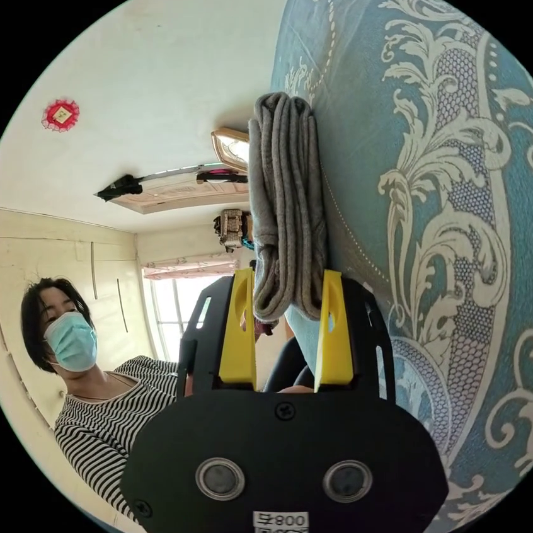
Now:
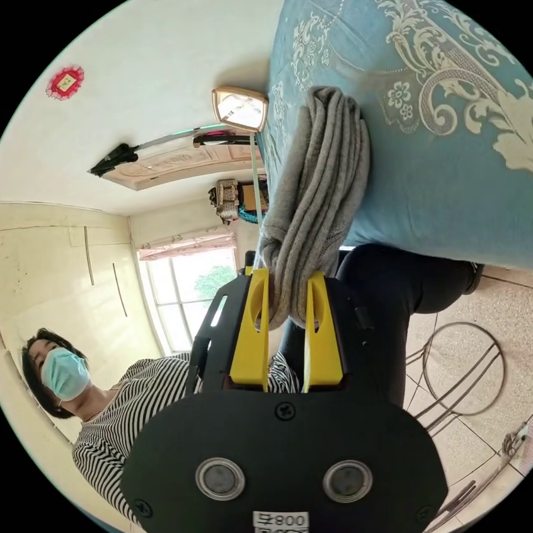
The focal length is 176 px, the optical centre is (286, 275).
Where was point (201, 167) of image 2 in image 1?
[206, 197]
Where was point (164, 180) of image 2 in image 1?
[170, 207]
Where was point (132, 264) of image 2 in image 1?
[136, 280]
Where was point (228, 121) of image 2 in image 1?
[229, 162]
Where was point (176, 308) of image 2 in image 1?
[177, 327]
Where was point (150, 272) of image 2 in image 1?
[154, 290]
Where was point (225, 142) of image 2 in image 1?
[228, 181]
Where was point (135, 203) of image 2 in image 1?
[142, 223]
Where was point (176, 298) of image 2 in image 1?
[177, 318]
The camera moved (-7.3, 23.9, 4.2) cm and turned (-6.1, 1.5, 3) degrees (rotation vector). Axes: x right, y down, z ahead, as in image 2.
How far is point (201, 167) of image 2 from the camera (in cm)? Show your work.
In image 1: (206, 197)
Lens distortion: too large to triangulate
Estimated depth ≈ 216.2 cm
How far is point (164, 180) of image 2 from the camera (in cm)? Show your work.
In image 1: (170, 207)
Lens distortion: too large to triangulate
Estimated depth ≈ 209.4 cm
